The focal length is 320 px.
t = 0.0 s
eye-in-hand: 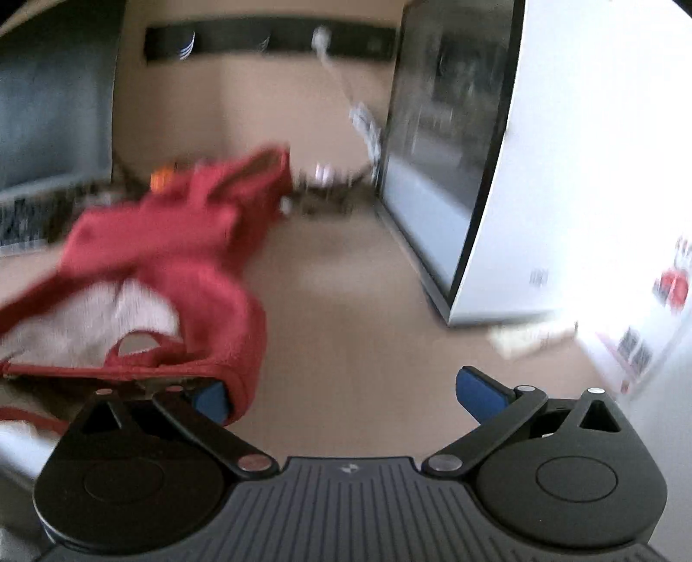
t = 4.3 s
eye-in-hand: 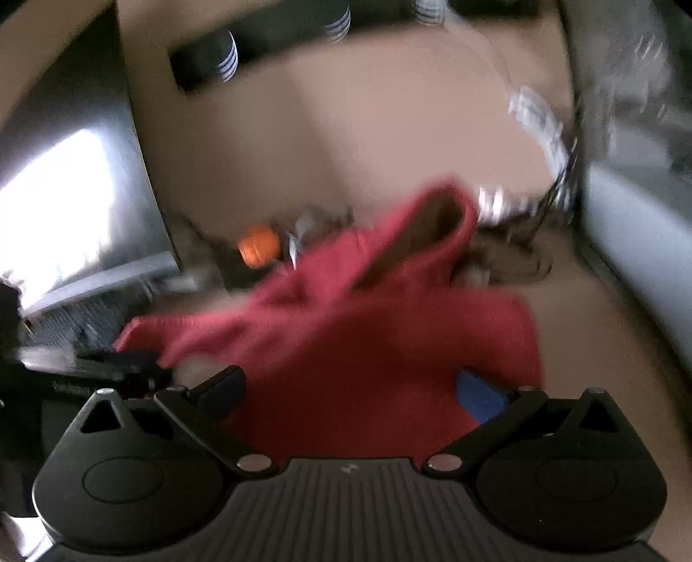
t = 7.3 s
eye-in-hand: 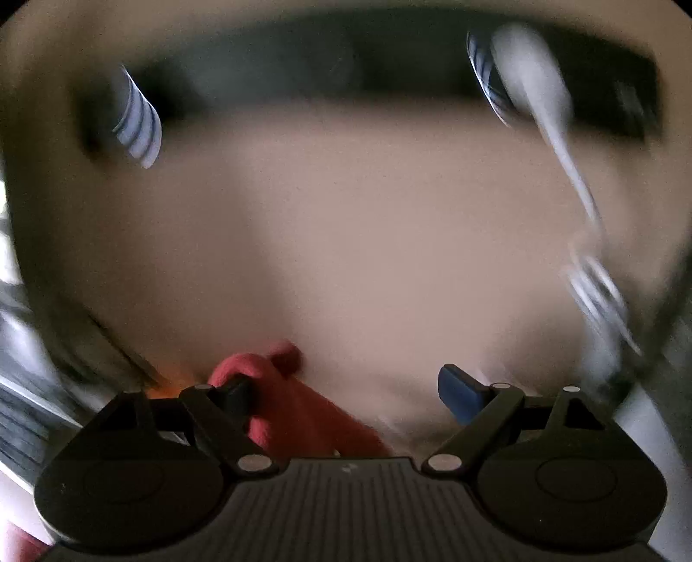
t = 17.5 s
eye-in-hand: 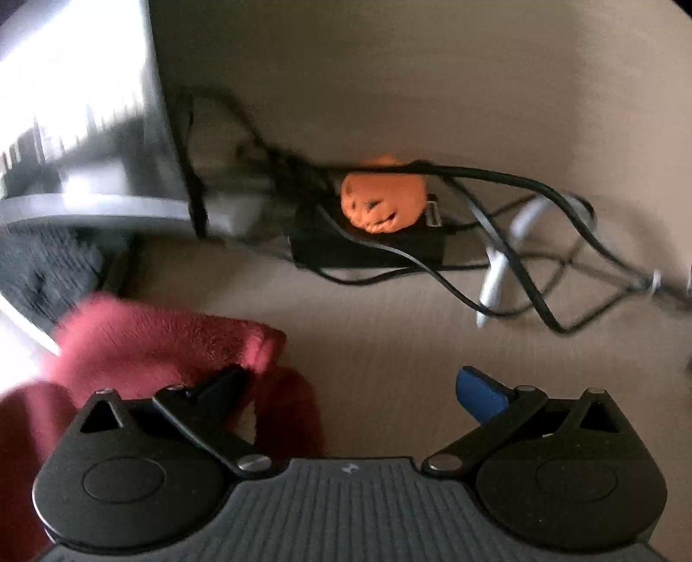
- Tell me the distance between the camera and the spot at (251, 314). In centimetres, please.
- 19.0 cm
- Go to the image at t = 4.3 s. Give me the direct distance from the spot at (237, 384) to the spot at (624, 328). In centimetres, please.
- 28.6 cm
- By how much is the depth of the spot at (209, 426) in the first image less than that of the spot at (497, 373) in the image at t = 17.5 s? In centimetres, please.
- 8.4 cm
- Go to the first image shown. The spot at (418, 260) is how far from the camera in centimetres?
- 39.0 cm
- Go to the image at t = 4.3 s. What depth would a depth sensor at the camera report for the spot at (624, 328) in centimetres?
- 19.9 cm
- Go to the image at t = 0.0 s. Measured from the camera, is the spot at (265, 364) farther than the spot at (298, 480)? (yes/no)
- yes
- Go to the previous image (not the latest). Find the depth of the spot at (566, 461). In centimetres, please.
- 4.7 cm
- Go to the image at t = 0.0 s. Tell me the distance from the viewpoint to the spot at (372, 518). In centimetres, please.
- 4.2 cm
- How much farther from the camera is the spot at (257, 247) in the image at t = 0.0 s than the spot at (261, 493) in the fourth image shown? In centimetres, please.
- 35.3 cm
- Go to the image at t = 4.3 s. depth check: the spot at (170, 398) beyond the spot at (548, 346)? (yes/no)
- no
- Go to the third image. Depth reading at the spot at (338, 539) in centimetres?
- 3.7 cm
